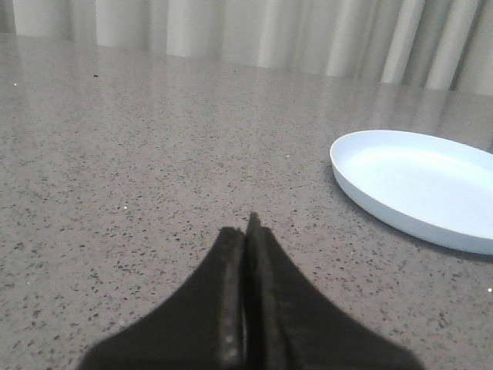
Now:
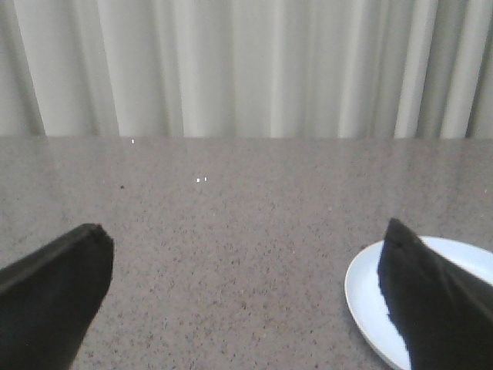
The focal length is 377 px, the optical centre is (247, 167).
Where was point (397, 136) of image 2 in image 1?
[383, 81]
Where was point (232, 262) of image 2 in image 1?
[210, 136]
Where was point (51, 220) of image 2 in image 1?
[13, 86]
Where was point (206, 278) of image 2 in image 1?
[181, 143]
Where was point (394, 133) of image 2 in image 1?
[380, 79]
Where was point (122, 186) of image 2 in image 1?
[95, 75]
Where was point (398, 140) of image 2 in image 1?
[385, 84]
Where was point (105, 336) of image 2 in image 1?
[63, 168]
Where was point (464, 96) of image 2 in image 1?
[454, 46]
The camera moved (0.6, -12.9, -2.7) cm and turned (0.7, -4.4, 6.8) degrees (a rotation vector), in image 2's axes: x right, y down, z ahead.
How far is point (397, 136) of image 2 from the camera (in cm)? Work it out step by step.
Same point in image 1: (383, 81)
Lens distortion: small
With the camera's turn undone = (383, 81) rotated by (-0.7, 4.4, -6.8) degrees = (405, 66)
Parallax in y = 66 − 136 = -70 px
Pixels from centre = 66 − 167 = -101 px
Depth = (focal length × move down − pixels from centre × move ahead) ÷ parallax = (377 × (-12.9) − (-101) × (-2.7)) ÷ (-70) = (-4863.3 − 272.7) ÷ (-70) = -5136 ÷ (-70) = 73.4 cm
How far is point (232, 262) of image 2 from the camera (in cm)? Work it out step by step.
Same point in image 1: (210, 136)
Lens distortion: small
With the camera's turn undone = (210, 136) rotated by (-0.7, 4.4, -6.8) degrees = (236, 144)
Parallax in y = 144 − 262 = -118 px
Pixels from centre = 144 − 167 = -23 px
Depth = (focal length × move down − pixels from centre × move ahead) ÷ parallax = (377 × (-12.9) − (-23) × (-2.7)) ÷ (-118) = (-4863.3 − 62.1) ÷ (-118) = -4925.4 ÷ (-118) = 41.7 cm
